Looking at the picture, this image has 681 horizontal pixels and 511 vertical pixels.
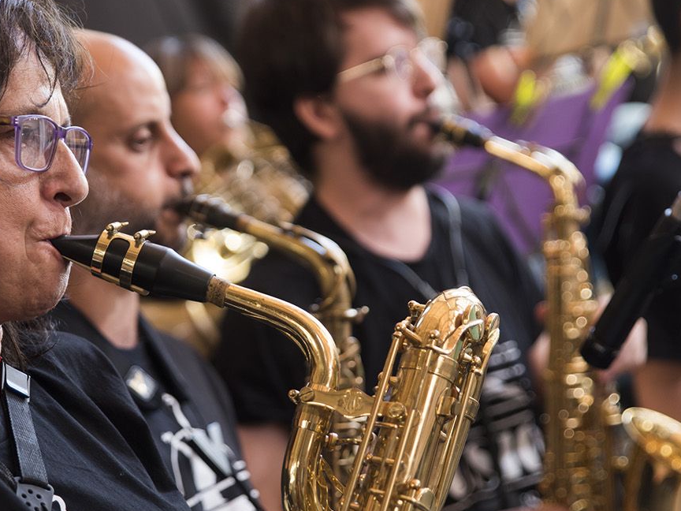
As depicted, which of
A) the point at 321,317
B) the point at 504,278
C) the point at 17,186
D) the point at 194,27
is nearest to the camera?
the point at 17,186

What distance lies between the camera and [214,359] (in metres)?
2.77

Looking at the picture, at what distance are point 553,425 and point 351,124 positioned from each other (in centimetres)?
98

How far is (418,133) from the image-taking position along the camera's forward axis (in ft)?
10.0

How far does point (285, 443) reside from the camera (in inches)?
106

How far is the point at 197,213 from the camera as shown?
98.4 inches

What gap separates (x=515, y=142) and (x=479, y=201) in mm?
378

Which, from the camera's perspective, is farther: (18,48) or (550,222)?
(550,222)

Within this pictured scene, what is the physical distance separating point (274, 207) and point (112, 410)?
2712mm

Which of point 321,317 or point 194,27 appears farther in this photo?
point 194,27

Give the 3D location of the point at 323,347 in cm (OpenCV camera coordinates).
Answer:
(-3, 15, 183)

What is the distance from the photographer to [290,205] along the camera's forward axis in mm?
4654

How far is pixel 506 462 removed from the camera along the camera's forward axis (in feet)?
9.33

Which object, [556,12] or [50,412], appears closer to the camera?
[50,412]

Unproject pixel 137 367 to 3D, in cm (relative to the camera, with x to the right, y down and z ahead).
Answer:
(-41, 22, 222)

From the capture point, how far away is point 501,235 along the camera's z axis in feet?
10.4

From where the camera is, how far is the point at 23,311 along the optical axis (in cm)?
164

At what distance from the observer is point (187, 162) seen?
2.49 metres

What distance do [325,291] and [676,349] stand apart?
3.21ft

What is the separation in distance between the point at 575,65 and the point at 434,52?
2630mm

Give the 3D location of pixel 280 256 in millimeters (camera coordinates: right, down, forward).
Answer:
(-148, 3, 2739)

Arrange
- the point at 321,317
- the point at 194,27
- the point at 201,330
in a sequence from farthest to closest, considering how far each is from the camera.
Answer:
the point at 194,27 > the point at 201,330 > the point at 321,317

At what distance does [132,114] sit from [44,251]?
82 cm
